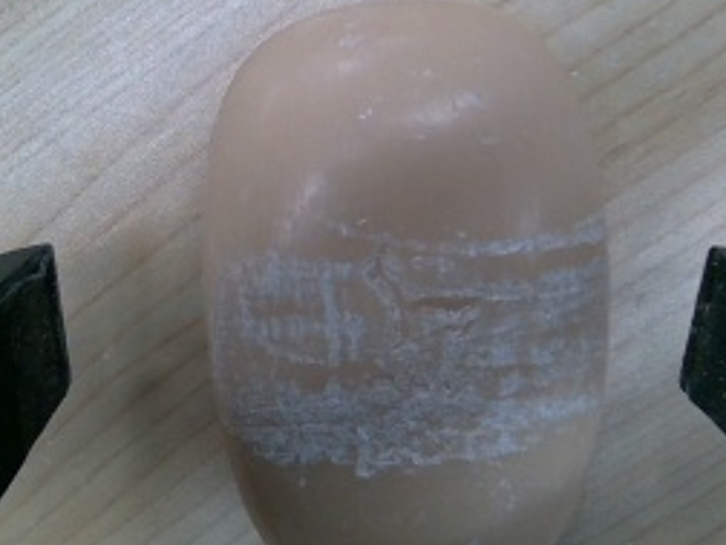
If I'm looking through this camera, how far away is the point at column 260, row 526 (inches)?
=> About 3.2 in
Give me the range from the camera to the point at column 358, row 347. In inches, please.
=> About 3.0 in
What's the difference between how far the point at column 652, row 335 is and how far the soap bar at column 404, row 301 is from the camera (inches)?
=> About 1.7 in
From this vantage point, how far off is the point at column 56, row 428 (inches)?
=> About 4.5 in
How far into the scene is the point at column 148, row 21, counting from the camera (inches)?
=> About 3.8 in
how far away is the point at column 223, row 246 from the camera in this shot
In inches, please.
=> About 3.1 in
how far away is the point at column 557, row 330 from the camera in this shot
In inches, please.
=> About 3.3 in
